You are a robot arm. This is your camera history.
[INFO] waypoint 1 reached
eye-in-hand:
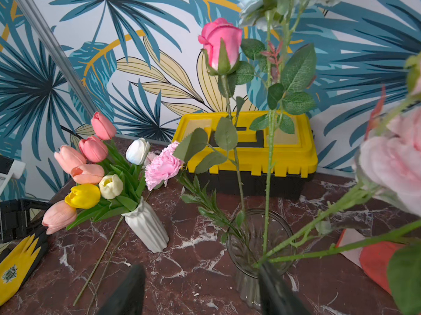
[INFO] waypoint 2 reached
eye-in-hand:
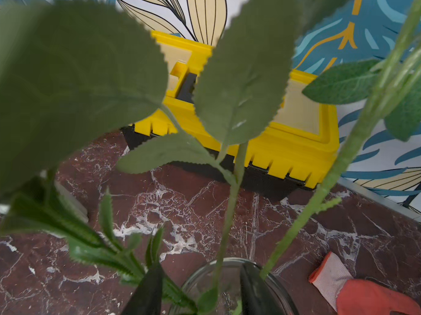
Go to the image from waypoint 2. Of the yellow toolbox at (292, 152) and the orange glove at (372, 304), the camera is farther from the orange glove.
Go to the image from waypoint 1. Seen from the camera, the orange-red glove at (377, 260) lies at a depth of 45.2 cm.
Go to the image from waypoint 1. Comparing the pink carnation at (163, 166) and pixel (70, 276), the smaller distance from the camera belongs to the pink carnation at (163, 166).
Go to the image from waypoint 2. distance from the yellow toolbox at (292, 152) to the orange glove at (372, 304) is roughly 28.9 cm
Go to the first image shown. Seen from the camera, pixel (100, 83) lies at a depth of 76.0 cm.
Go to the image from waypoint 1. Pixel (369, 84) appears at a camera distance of 47.2 cm.
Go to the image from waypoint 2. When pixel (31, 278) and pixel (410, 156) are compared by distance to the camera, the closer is pixel (31, 278).
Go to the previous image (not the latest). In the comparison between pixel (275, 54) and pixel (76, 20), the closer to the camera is pixel (275, 54).
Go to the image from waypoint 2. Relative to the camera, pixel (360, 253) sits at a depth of 40.5 cm.
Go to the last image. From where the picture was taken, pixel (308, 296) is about 35.7 cm away.
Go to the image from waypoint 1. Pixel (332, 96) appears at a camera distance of 51.5 cm.
